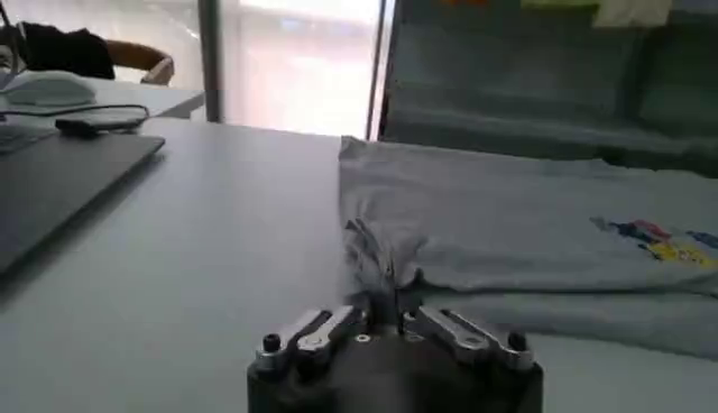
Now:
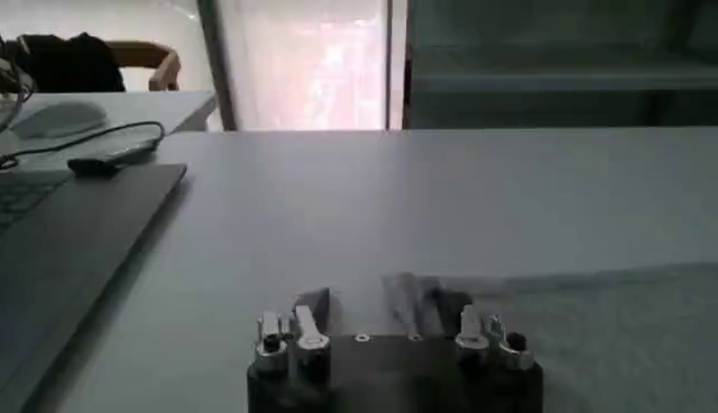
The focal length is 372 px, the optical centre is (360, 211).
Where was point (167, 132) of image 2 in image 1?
[152, 115]
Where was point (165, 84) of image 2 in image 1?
[156, 82]
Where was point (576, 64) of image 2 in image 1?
[539, 115]
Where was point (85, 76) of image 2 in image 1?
[78, 69]
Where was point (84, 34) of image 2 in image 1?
[84, 30]
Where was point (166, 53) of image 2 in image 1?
[161, 58]
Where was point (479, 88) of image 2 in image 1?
[450, 124]
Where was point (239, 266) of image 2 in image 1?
[198, 217]
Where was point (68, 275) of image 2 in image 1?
[44, 201]
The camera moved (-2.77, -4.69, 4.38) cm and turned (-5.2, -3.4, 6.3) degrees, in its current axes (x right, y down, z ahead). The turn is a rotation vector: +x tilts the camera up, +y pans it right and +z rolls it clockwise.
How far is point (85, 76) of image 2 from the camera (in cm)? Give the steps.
Match in image 1: (78, 69)
Lens distortion: small
Without the rotation = (78, 69) rotated by (5.2, 3.4, -6.3) degrees = (87, 67)
Shift in y = 67 - 76 = -9 px, too small to triangulate
Depth ≈ 126.3 cm
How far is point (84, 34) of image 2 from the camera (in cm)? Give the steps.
Match in image 1: (84, 30)
Lens distortion: small
Without the rotation = (84, 30) rotated by (5.2, 3.4, -6.3) degrees = (86, 26)
Shift in y = 26 - 34 = -8 px, too small to triangulate
Depth ≈ 129.6 cm
